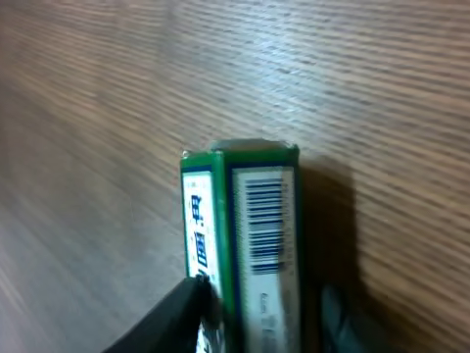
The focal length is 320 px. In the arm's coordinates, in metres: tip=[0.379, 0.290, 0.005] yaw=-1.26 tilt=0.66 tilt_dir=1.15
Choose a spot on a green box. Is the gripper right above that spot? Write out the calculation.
Green box: pixel (244, 246)
Spot straight below the gripper: (258, 292)
Offset right in the image: about 0.007 m (measured in the arm's xy plane; from this camera angle, the point appears left of the landing spot)
Offset up in the image: about 0.018 m
Image right, in the arm's axes = (cos(yaw), sin(yaw)) = (cos(-1.26), sin(-1.26)) = (0.306, -0.952)
Image up, in the arm's axes = (-sin(yaw), cos(yaw)) = (0.952, 0.306)
Move = offset right * image right + offset up * image up = 0.007 * (0.306, -0.952) + 0.018 * (0.952, 0.306) = (0.019, -0.001) m
New position = tip + move = (0.379, 0.290) + (0.019, -0.001) = (0.398, 0.289) m
Distance to move = sqrt(0.019^2 + (-0.001)^2) = 0.019 m
Lined up (within 0.02 m)? 0.019 < 0.02, so yes
